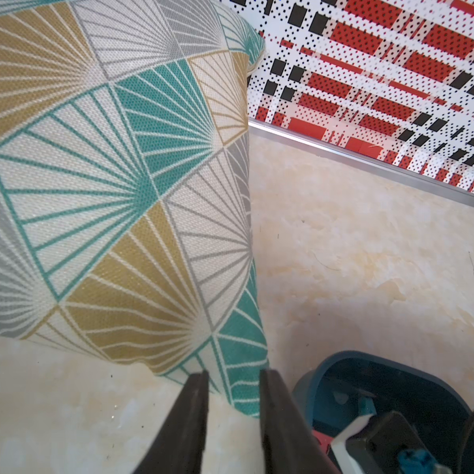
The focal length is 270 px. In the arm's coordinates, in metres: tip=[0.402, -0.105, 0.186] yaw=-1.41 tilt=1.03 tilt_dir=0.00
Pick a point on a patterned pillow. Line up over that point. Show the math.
Patterned pillow: pixel (50, 193)
Going straight down, the gripper lands at: (180, 398)
Offset right in the image ≈ -0.088 m
Offset up in the image ≈ 0.078 m
Image right, in the arm's axes = (cos(yaw), sin(yaw)) = (cos(-1.41), sin(-1.41)) = (0.160, -0.987)
Image up, in the arm's axes = (-sin(yaw), cos(yaw)) = (0.987, 0.160)
Move = offset right * image right + offset up * image up = -0.088 * (0.160, -0.987) + 0.078 * (0.987, 0.160) = (0.063, 0.099) m
Goal = tip + move = (0.402, -0.105) + (0.063, 0.099) = (0.465, -0.006) m
Distance to move = sqrt(0.063^2 + 0.099^2) = 0.117 m
Lined up to begin with (within 0.02 m)? 0.117 >= 0.02, so no
